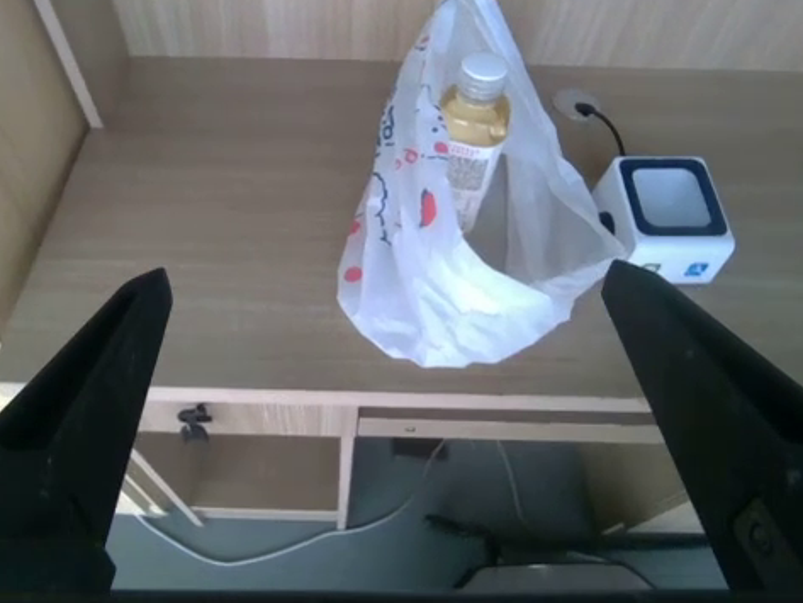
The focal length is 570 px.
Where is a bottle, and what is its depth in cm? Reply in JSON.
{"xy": [474, 101], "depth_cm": 44.7}
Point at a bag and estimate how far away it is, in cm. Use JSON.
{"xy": [452, 296], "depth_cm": 42.0}
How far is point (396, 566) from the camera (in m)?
1.07
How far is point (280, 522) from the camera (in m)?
1.11
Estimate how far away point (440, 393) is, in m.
0.48
